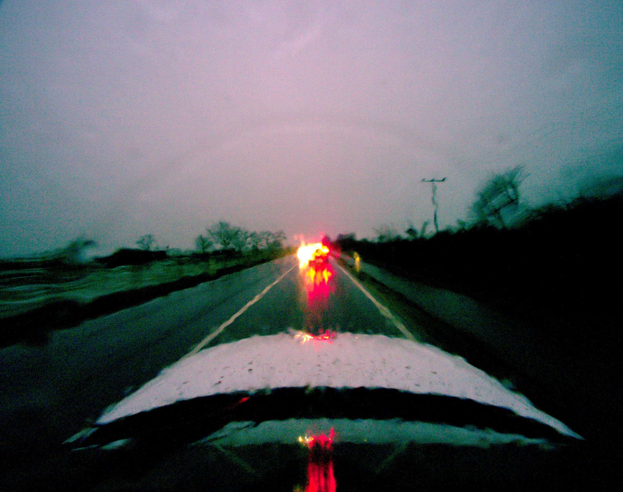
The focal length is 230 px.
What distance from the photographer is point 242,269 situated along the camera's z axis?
17.8 m

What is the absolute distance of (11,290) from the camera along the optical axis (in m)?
17.0

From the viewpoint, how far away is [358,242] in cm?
4418

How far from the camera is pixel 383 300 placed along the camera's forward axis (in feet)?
21.6

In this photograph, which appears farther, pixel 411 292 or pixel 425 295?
pixel 411 292

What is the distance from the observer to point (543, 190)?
21.4 ft

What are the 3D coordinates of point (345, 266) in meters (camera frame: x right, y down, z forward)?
(2.13, 1.56, 16.93)

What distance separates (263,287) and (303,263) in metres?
12.5

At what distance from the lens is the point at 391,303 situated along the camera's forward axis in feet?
20.7

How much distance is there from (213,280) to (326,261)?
9842 millimetres

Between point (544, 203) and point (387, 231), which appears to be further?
point (387, 231)

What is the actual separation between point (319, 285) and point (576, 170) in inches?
654

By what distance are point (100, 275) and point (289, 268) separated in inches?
939

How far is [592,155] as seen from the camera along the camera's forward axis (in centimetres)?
523

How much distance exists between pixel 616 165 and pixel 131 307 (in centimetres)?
1228

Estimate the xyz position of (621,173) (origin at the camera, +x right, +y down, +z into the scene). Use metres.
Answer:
(6.46, -1.48, 4.93)

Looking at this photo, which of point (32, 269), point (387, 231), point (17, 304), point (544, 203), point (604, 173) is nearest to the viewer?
point (604, 173)

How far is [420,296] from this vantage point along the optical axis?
24.3 ft

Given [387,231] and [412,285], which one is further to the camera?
[387,231]

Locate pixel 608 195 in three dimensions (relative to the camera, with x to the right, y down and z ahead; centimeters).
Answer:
(669, -111, 532)

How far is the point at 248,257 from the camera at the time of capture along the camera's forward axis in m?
31.7

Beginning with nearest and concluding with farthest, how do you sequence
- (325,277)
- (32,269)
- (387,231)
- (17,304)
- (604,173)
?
1. (604,173)
2. (17,304)
3. (325,277)
4. (387,231)
5. (32,269)

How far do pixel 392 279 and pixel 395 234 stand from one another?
1315 cm
